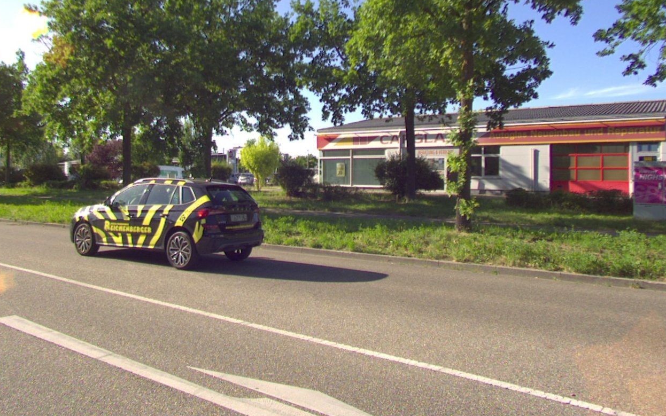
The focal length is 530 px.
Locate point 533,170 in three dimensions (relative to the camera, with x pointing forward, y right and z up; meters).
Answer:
(30.48, 10.62, 2.02)

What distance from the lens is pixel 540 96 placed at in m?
19.6

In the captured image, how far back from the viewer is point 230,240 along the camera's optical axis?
8.33 metres

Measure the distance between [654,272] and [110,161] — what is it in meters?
58.6

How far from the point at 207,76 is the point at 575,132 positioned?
20.4 m

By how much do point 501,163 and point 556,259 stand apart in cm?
2232

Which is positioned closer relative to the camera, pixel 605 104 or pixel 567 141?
pixel 567 141

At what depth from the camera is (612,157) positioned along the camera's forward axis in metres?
28.8

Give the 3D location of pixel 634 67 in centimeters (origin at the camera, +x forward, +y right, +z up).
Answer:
(1736, 906, 422)

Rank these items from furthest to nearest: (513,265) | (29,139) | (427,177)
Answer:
(29,139), (427,177), (513,265)

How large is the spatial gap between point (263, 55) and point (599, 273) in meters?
18.2

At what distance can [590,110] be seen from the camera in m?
32.2

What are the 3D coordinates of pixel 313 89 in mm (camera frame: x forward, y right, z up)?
(20430, -780, 4435)

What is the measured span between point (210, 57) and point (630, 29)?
13.6 meters

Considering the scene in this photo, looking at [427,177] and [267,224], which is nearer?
[267,224]

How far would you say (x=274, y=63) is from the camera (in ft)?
85.0

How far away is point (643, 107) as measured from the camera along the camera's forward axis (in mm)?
30332

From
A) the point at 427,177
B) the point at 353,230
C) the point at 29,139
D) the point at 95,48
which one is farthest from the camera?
the point at 29,139

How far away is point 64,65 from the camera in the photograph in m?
15.0

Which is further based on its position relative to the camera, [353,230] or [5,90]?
[5,90]

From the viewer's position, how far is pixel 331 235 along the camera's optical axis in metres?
12.7

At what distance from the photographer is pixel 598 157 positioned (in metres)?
29.2

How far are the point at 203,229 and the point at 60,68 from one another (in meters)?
9.87
